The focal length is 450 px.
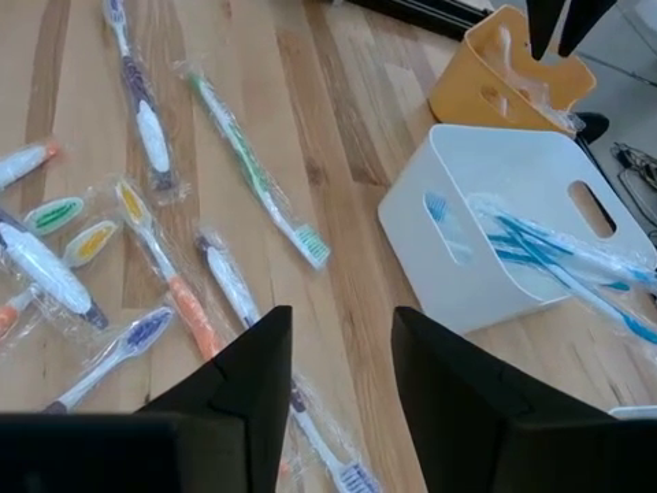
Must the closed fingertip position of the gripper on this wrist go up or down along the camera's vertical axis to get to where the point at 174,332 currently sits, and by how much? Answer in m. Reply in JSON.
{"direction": "down", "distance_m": 0.028}

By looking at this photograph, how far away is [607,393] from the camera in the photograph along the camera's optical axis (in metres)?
0.384

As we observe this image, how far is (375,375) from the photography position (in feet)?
0.935

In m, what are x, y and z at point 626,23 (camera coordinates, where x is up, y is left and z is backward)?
(2.348, -3.134, -4.872)

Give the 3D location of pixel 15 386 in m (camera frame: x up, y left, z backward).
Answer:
(-0.063, 0.141, -0.190)

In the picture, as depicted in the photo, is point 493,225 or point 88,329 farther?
point 493,225

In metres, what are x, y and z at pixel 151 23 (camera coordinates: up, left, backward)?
(0.184, 0.147, -0.359)

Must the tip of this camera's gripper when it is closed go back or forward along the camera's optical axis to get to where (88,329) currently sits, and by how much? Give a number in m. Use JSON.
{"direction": "forward", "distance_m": 0.095}

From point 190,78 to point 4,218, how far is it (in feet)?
0.620

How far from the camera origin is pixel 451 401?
0.074m

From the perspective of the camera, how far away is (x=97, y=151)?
27.3 centimetres

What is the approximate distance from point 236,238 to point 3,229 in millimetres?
128

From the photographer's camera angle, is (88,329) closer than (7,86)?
Yes

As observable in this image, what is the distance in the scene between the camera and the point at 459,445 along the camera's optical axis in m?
0.072

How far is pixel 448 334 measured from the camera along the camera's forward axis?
0.090 meters

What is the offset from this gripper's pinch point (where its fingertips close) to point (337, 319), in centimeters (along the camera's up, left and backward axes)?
(-2.9, -0.2, -18.4)

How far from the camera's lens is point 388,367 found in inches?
11.53

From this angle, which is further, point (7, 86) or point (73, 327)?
point (7, 86)

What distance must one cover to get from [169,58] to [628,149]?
11.455 ft

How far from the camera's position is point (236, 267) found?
274mm

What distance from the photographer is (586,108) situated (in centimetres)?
317.6

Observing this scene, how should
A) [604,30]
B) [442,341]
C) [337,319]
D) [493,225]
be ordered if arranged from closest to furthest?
[442,341], [337,319], [493,225], [604,30]

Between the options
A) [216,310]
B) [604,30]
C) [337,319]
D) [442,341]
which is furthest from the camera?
[604,30]

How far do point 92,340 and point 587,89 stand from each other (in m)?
0.591

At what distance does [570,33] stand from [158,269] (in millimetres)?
423

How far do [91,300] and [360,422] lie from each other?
0.164m

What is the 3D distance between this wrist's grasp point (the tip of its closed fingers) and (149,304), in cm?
16.5
